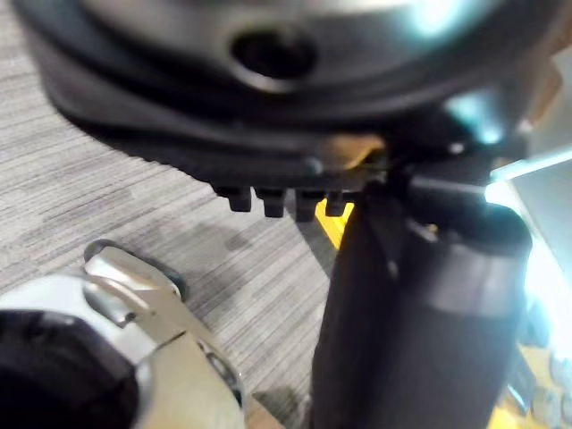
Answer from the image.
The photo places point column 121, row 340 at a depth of 12.6 centimetres.
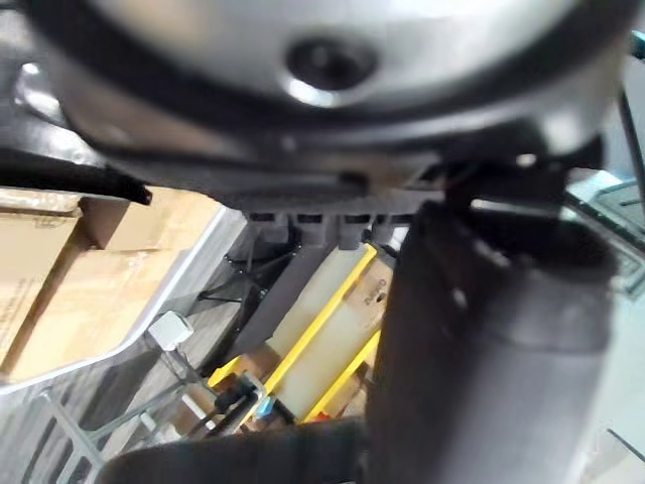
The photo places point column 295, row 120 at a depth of 4.3 centimetres.
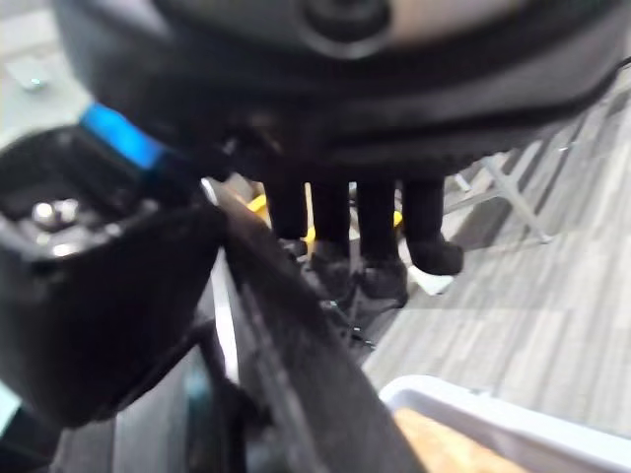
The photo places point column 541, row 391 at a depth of 75.7 centimetres.
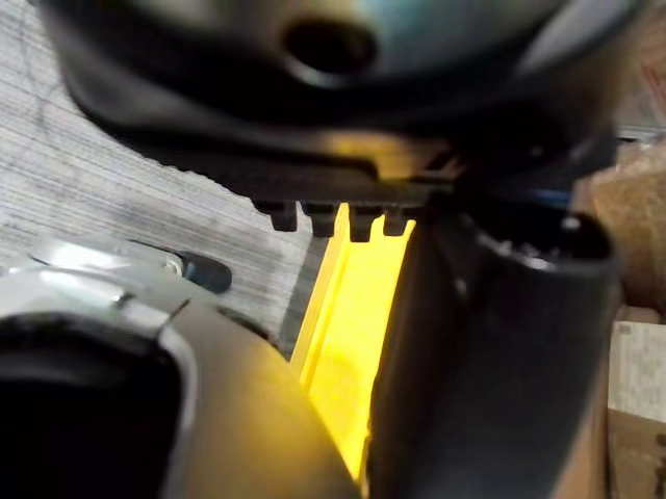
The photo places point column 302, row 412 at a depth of 7.8 centimetres.
